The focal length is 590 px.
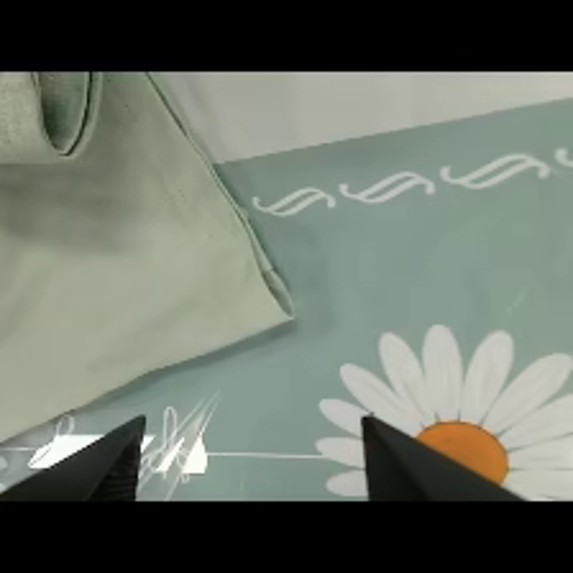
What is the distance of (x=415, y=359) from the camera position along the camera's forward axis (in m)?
0.233

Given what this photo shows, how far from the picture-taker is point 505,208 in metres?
0.200

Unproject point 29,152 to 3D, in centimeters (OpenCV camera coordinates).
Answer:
(-9.2, -7.1, 24.8)

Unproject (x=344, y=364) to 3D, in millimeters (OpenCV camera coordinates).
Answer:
(40, 19, 246)

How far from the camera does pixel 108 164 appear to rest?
246 mm

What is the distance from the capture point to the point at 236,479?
0.960ft

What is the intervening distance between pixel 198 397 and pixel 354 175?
0.128 m

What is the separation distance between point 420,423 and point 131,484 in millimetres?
125

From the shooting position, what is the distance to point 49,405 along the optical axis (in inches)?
12.35

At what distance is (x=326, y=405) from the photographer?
10.10 inches

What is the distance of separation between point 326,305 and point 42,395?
0.546 ft

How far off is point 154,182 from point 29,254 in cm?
7.9

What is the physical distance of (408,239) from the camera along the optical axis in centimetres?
21.5

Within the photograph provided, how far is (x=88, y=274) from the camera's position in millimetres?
272

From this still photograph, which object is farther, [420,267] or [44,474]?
[420,267]

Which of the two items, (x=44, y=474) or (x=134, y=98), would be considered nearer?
(x=44, y=474)

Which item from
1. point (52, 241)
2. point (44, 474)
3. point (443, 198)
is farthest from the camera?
point (52, 241)

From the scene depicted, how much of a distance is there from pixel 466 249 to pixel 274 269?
74 millimetres

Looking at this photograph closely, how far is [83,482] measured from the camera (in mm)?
140

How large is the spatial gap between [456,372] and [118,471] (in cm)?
13.6

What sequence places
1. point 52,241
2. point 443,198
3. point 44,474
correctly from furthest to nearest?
point 52,241 > point 443,198 > point 44,474

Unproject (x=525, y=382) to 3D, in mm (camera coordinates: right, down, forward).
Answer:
(104, 24, 221)
